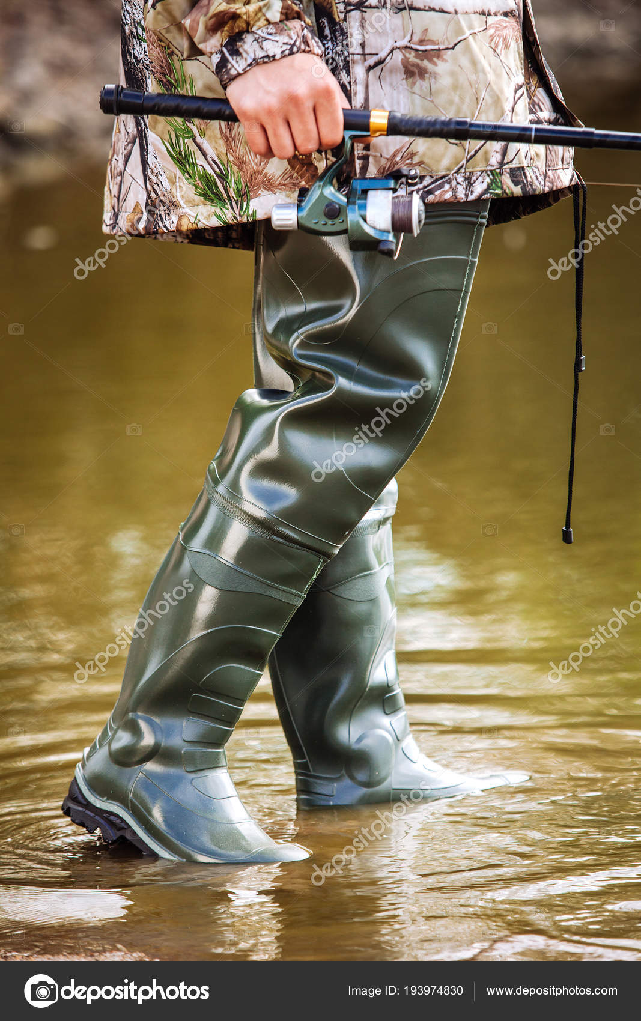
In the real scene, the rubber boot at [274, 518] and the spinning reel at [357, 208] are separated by 0.32 metres, point to point.
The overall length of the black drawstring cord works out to 0.40 metres.
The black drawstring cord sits 2.12 metres from the camera.
